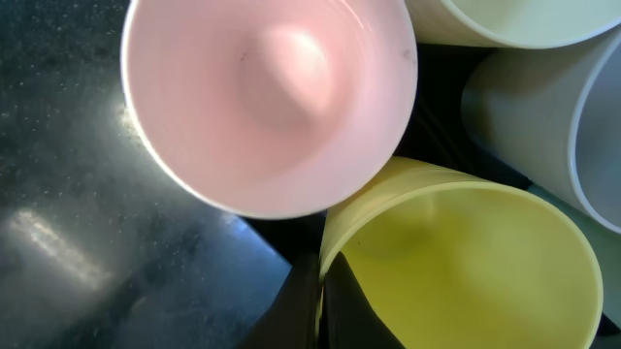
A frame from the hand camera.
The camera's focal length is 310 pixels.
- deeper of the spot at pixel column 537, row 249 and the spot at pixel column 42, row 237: the spot at pixel column 42, row 237
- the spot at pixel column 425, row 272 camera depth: 0.148 metres
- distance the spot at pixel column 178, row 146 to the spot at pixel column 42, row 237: 0.153 metres
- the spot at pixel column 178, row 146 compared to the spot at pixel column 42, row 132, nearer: the spot at pixel column 178, row 146
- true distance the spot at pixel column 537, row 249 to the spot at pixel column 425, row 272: 0.052 metres
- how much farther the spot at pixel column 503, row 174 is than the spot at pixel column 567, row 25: 0.090 metres
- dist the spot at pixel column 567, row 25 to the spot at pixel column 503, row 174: 0.107 metres
